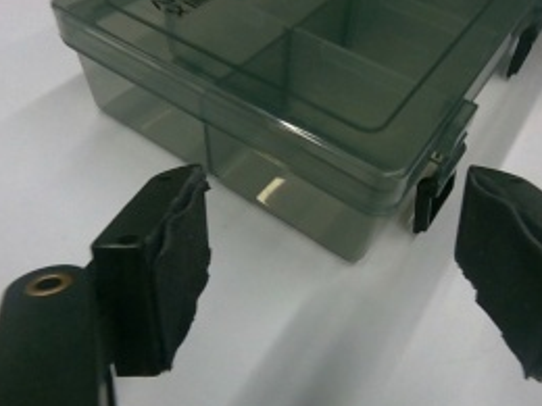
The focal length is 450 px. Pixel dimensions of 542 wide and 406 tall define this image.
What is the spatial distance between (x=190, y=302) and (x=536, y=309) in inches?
2.50

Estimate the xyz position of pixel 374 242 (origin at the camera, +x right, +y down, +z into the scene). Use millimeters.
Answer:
(37, 14, 159)

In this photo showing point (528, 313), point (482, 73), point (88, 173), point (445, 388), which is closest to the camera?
point (528, 313)

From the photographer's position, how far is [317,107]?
134 millimetres

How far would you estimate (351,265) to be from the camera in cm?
15.3

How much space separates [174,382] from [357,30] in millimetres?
162

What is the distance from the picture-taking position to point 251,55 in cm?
15.1

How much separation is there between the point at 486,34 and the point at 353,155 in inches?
3.37

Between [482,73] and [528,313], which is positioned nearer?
[528,313]

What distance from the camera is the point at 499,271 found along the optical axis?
84 mm

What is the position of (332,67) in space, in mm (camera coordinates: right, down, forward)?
(20, -45, 149)

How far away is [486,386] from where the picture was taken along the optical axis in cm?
12.9

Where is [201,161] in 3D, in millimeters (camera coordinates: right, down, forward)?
(-26, -15, 171)

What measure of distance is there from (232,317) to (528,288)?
8.9 cm

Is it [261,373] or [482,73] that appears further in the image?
[482,73]

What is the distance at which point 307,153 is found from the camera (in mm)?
127

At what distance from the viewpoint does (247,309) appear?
142 millimetres

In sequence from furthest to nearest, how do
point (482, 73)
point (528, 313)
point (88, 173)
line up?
1. point (88, 173)
2. point (482, 73)
3. point (528, 313)

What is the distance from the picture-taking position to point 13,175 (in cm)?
17.2

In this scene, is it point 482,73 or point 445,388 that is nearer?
point 445,388

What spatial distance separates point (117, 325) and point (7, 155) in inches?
5.17

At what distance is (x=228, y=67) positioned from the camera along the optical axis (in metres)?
0.145

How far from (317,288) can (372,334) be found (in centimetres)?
2.3
